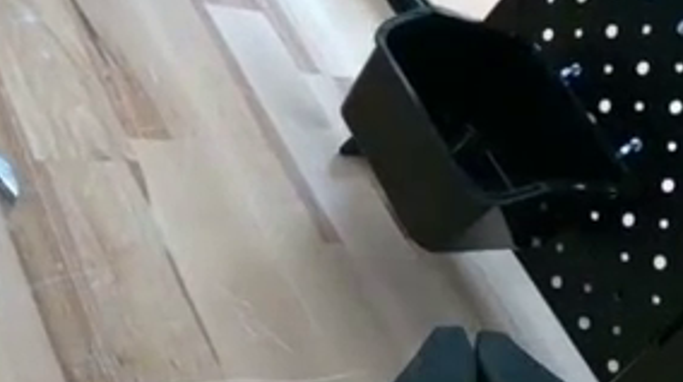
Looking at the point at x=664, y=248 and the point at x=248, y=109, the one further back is the point at x=248, y=109.
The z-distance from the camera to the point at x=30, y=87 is 13 inches.
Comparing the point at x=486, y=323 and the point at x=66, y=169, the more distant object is the point at x=486, y=323.
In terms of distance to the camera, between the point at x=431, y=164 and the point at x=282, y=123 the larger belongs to the point at x=282, y=123.
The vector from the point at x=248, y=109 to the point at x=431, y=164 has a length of 5 inches.
